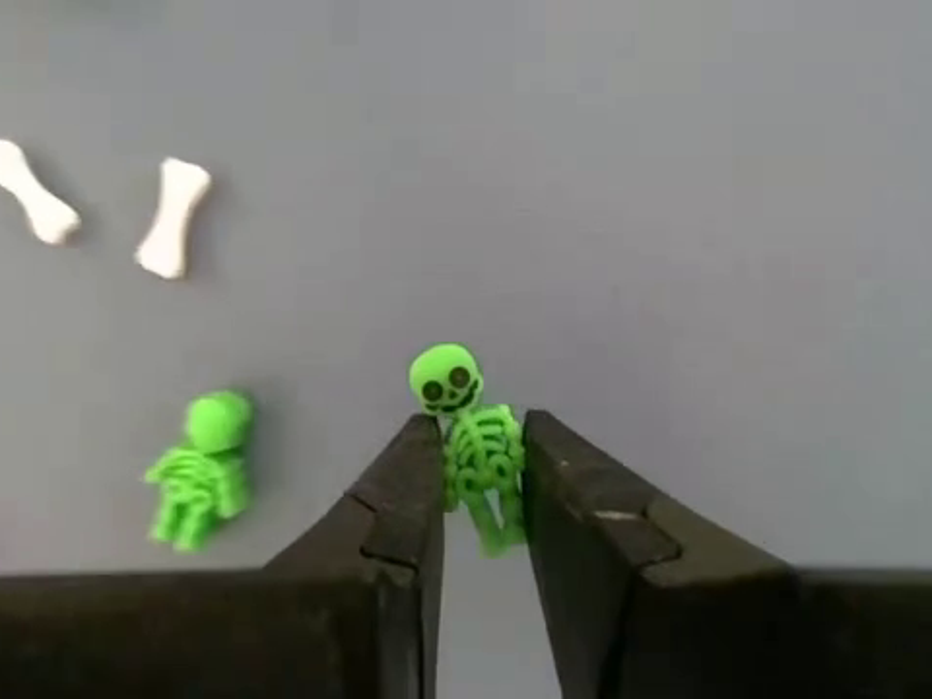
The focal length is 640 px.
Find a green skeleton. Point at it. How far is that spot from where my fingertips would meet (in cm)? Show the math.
Where the fingertips would meet: pixel (480, 454), depth ≈ 10.9 cm
Green skeleton: pixel (484, 453), depth ≈ 9.7 cm
Ahead = object depth - fingertip depth = 9.7 - 10.9 = -1.2 cm
Right of the fingertips ≈ 0.0 cm
Down from the fingertips ≈ -0.2 cm
Distance = sqrt(ahead^2 + right^2 + down^2) = sqrt((-1.2)^2 + 0.0^2 + (-0.2)^2) = 1.2 cm
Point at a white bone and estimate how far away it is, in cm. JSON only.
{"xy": [0, 162], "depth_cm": 14.1}
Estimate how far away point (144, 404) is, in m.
0.143
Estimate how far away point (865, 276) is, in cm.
12.4
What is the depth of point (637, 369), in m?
0.130
